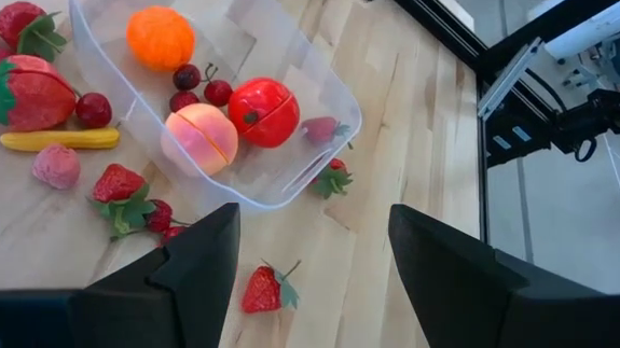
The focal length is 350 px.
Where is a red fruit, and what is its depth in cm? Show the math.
Pixel: (93, 107)
Edges: (93, 93), (93, 127)
Size in pixels = 127 − 93 = 34 px
Real size ≈ 2.4 cm
Distance from the camera = focal length × real size / size in pixels = 350 × 2.4 / 34 = 24.7 cm
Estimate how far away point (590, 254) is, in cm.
231.8
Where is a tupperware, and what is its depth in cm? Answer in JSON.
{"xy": [253, 42], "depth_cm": 36.7}
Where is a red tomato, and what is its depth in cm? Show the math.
Pixel: (263, 103)
Edges: (239, 87), (289, 136)
Size in pixels = √((289 − 239)² + (136 − 87)²) = 70 px
Real size ≈ 5.7 cm
Distance from the camera = focal length × real size / size in pixels = 350 × 5.7 / 70 = 28.5 cm
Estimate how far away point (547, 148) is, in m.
0.70
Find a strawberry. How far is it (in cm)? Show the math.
Pixel: (271, 293)
Edges: (270, 265), (271, 310)
Size in pixels = √((271 − 270)² + (310 − 265)²) = 45 px
Real size ≈ 3.0 cm
Distance from the camera = focal length × real size / size in pixels = 350 × 3.0 / 45 = 23.3 cm
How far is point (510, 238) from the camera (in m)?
1.97
